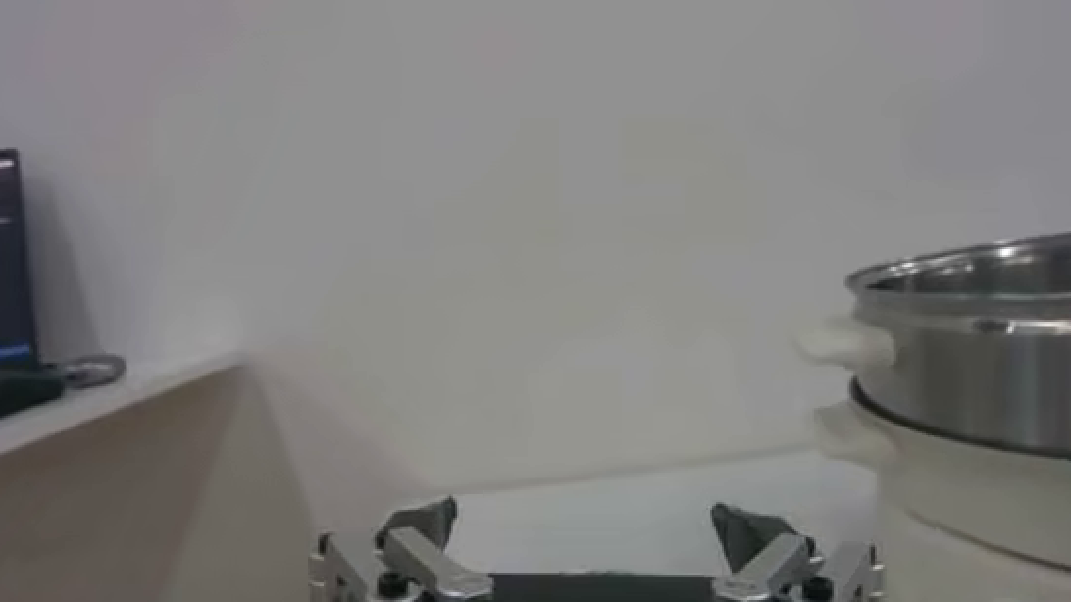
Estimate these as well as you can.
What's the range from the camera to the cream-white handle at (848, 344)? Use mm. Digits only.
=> 365
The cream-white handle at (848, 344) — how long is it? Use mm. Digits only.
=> 56
